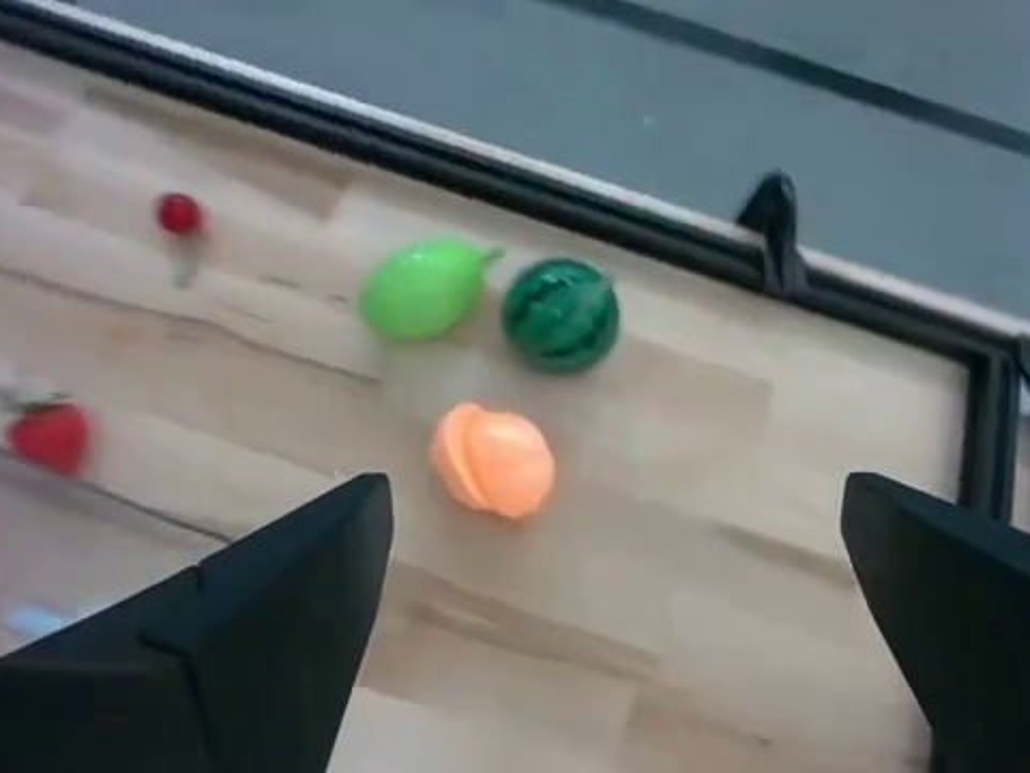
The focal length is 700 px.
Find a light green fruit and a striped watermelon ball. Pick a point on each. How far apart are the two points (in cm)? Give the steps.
Light green fruit: pixel (425, 288), depth ≈ 35.8 cm
Striped watermelon ball: pixel (558, 301), depth ≈ 34.7 cm
Difference across the image ≈ 6.9 cm
Depth difference = 35.8 − 34.7 = 1.1 cm
Straight-line distance = √(difference across the image² + depth difference²) = √(6.9² + 1.1²) = 7.0 cm
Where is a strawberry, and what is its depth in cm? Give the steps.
Location: (48, 430)
Edges: (47, 400), (47, 467)
Size in pixels = 467 − 400 = 67 px
Physical size ≈ 3.2 cm
Depth = focal length × physical size / size in pixels = 700 × 3.2 / 67 = 33.4 cm
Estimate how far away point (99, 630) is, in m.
0.060
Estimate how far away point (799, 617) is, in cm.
36.3
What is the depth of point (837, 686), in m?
0.353
